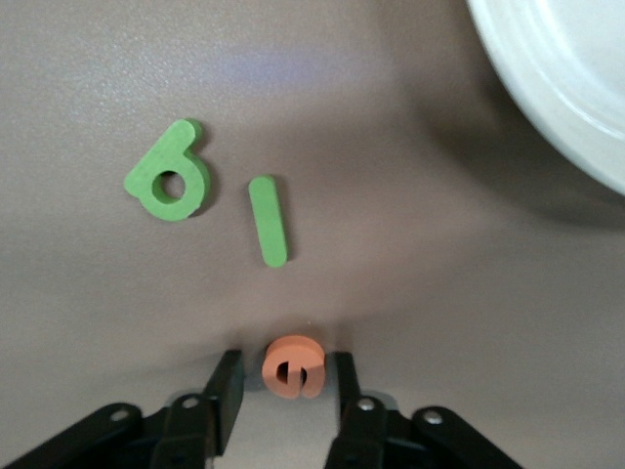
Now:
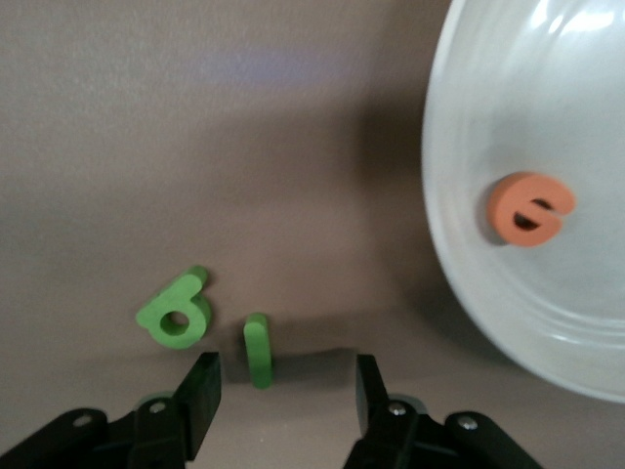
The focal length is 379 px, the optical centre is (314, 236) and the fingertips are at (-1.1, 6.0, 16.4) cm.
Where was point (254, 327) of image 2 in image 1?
[260, 184]
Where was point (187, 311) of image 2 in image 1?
[181, 169]
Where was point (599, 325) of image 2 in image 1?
out of view
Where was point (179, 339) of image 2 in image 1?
[175, 208]
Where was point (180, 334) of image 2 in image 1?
[176, 201]
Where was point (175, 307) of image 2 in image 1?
[167, 165]
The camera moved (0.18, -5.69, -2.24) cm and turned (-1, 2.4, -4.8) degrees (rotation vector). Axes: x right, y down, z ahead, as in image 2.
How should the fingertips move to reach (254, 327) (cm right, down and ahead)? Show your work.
Match in image 1: (260, 184)
Lens distortion: small
Without the rotation = (260, 184) rotated by (1, -2.4, 4.8) degrees = (248, 172)
Shift in y = 172 − 327 = -155 px
Pixels from centre = 172 − 236 = -64 px
Depth = (focal length × move down − pixels from centre × move ahead) ÷ shift = (379 × (-5.69) − (-64) × (-2.24)) ÷ (-155) = (-2156.51 − 143.36) ÷ (-155) = -2299.87 ÷ (-155) = 14.8 cm
Right of the camera = (x − centre x) × depth ÷ focal length = (254 − 314) × 14.8 ÷ 379 = -2.3 cm
Down from the camera = (y − centre y) × depth ÷ focal length = (327 − 236) × 14.8 ÷ 379 = 3.6 cm
Offset = (right, down, depth) − fingertips = (-2.3, 3.6, 14.8) − (-1.1, 6.0, 16.4) = (-1.2, -2.4, -1.6) cm
Between the fingers? no
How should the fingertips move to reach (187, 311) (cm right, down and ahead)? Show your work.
Match in image 1: (181, 169)
Lens distortion: small
Without the rotation = (181, 169) rotated by (1, -2.4, 4.8) degrees = (169, 149)
Shift in y = 149 − 311 = -162 px
Pixels from centre = 149 − 236 = -87 px
Depth = (focal length × move down − pixels from centre × move ahead) ÷ shift = (379 × (-5.69) − (-87) × (-2.24)) ÷ (-162) = (-2156.51 − 194.88) ÷ (-162) = -2351.39 ÷ (-162) = 14.5 cm
Right of the camera = (x − centre x) × depth ÷ focal length = (187 − 314) × 14.5 ÷ 379 = -4.9 cm
Down from the camera = (y − centre y) × depth ÷ focal length = (311 − 236) × 14.5 ÷ 379 = 2.9 cm
Offset = (right, down, depth) − fingertips = (-4.9, 2.9, 14.5) − (-1.1, 6.0, 16.4) = (-3.8, -3.1, -1.9) cm
Between the fingers? no
